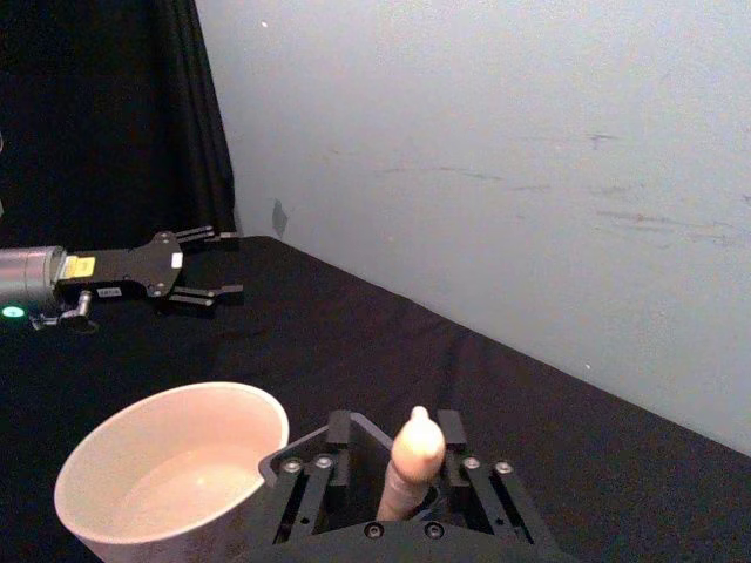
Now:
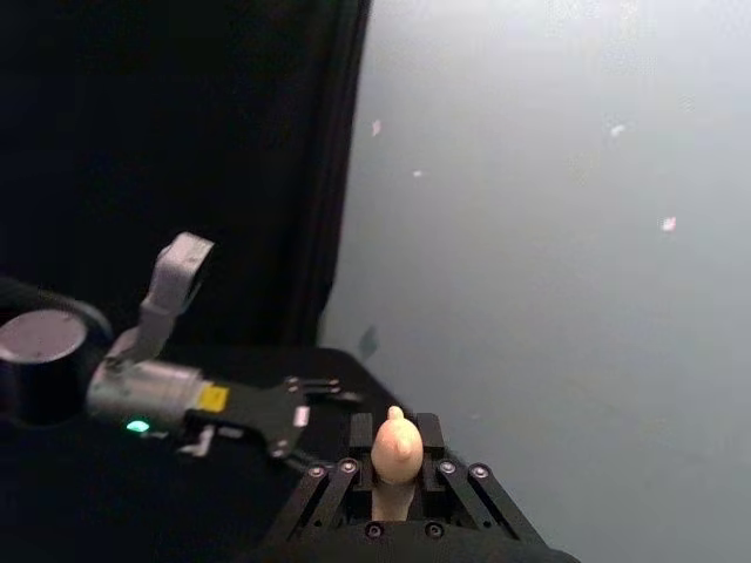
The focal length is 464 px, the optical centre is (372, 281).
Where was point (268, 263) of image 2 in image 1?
[158, 173]
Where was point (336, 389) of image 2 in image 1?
[212, 233]
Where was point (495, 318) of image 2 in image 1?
[369, 138]
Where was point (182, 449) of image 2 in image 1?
[62, 315]
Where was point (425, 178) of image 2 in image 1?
[276, 26]
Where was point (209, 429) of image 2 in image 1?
[85, 294]
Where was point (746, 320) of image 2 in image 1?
[554, 36]
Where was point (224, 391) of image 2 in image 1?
[92, 258]
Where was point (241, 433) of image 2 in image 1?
[120, 290]
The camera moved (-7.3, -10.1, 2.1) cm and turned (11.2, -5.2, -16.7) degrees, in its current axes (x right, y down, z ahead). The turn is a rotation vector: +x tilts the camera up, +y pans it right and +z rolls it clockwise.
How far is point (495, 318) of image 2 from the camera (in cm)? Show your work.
In image 1: (369, 138)
Lens distortion: small
Corrected for the turn = (369, 138) rotated by (-11.2, 5.2, 16.7) degrees = (437, 242)
Parallax in y = 242 - 318 = -76 px
Pixels from centre = 242 - 281 = -39 px
Depth = (focal length × move down - pixels from centre × move ahead) / parallax = (464 × (-10.1) - (-39) × 2.1) / (-76) = (-4686.4 - (-81.9)) / (-76) = -4604.5 / (-76) = 60.6 cm
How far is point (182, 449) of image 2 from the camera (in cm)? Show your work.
In image 1: (62, 315)
Lens distortion: small
Corrected for the turn = (62, 315) rotated by (-11.2, 5.2, 16.7) degrees = (106, 320)
Parallax in y = 320 - 449 = -129 px
Pixels from centre = 320 - 281 = 39 px
Depth = (focal length × move down - pixels from centre × move ahead) / parallax = (464 × (-10.1) - 39 × 2.1) / (-129) = (-4686.4 - 81.9) / (-129) = -4768.3 / (-129) = 37.0 cm
